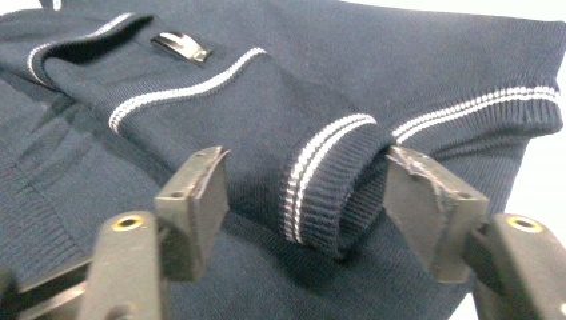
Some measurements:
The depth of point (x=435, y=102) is sixteen centimetres.
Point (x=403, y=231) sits nine centimetres from the camera.
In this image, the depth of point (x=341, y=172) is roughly ten centimetres.
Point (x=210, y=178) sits eight centimetres from the camera.
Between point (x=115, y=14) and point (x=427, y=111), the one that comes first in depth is point (x=427, y=111).
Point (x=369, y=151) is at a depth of nine centimetres.
